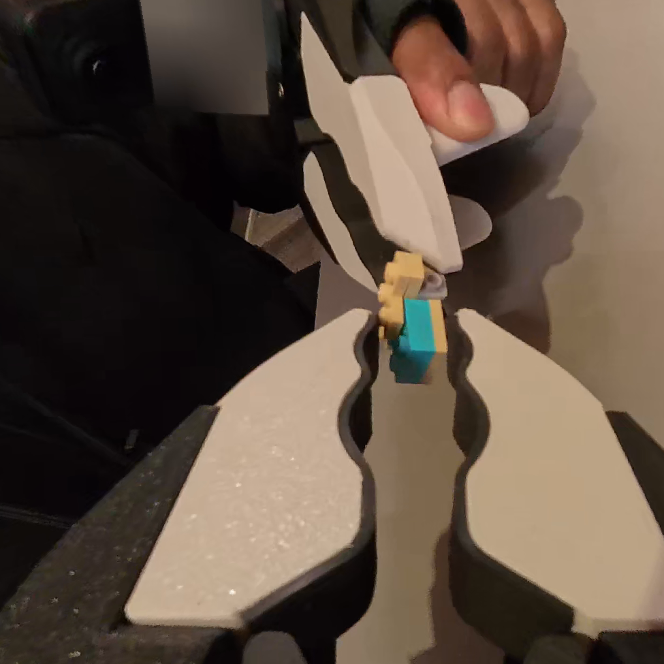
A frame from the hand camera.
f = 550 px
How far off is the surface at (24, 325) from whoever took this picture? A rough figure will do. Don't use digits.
Eleven inches
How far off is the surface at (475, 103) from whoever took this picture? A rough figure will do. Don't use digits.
Six inches
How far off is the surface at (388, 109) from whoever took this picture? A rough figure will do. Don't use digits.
Six inches
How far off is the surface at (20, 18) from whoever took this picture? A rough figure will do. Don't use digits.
Seven inches
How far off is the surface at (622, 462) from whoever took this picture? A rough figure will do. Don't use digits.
Three inches
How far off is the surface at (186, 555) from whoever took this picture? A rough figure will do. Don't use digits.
Three inches
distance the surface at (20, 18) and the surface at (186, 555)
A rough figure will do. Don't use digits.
Seven inches
